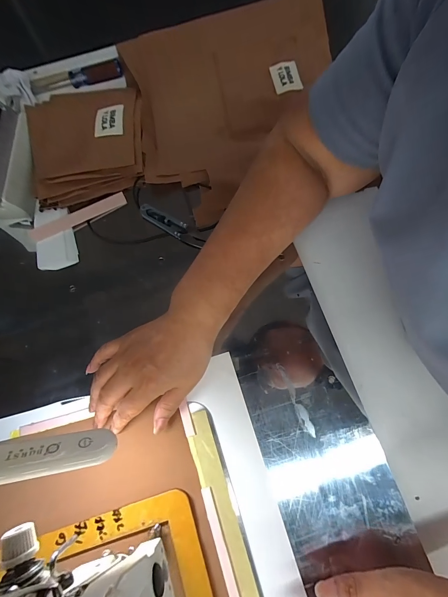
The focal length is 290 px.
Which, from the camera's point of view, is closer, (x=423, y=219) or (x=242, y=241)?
(x=423, y=219)

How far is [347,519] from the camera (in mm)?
292

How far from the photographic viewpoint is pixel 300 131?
0.262m

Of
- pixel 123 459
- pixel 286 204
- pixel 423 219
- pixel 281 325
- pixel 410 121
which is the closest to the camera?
pixel 410 121

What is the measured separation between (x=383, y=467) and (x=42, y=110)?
25.61 inches

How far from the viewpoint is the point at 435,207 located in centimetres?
18.8

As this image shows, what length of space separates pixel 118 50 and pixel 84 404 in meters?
0.543

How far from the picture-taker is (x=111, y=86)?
0.473 metres

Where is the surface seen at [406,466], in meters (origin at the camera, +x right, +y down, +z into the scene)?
(0.205, 0.189, 0.323)

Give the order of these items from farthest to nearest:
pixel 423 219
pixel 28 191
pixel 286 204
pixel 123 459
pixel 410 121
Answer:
pixel 28 191 > pixel 123 459 > pixel 286 204 > pixel 423 219 > pixel 410 121

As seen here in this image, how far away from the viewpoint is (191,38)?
535 mm

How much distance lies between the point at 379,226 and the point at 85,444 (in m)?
0.292

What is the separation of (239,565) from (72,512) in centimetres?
18.0

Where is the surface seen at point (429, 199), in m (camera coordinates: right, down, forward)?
(0.136, -0.065, 0.189)

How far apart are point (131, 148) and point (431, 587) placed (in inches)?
22.44

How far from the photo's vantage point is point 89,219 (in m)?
0.396

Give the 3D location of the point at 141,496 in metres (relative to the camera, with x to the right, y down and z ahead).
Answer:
(-0.087, 0.210, 0.304)

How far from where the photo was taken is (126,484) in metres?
0.309

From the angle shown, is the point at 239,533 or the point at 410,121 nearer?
the point at 410,121

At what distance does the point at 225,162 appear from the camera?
39.8 cm

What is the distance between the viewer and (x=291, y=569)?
0.282 meters

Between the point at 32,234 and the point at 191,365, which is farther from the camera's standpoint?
the point at 32,234

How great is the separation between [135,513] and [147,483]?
0.027m
